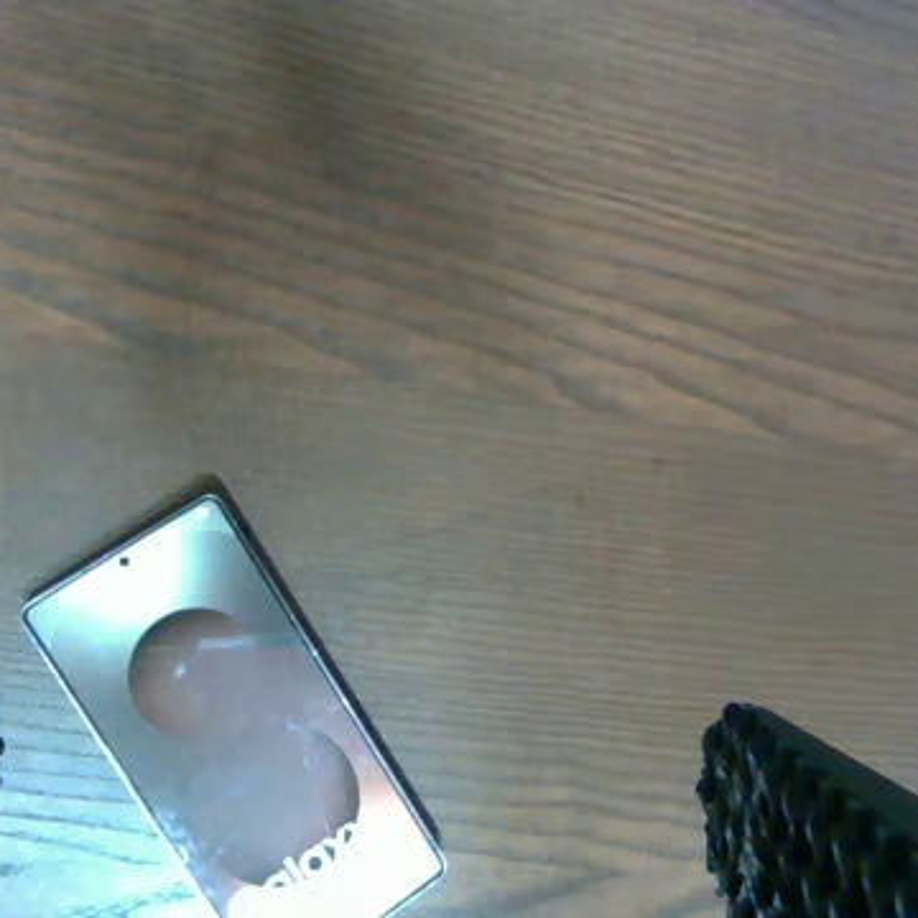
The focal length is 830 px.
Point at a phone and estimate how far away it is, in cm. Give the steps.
Pixel: (172, 633)
Endpoints: (138, 796), (338, 674)
Span in pixels = sqrt((338 - 138)^2 + (796 - 674)^2) = 234 px
Actual span ≈ 8.0 cm
Distance from the camera = focal length * actual span / span in pixels = 830 * 8.0 / 234 = 28.4 cm
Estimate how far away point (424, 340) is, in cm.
31.9
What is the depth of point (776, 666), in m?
0.343
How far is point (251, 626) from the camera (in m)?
0.290
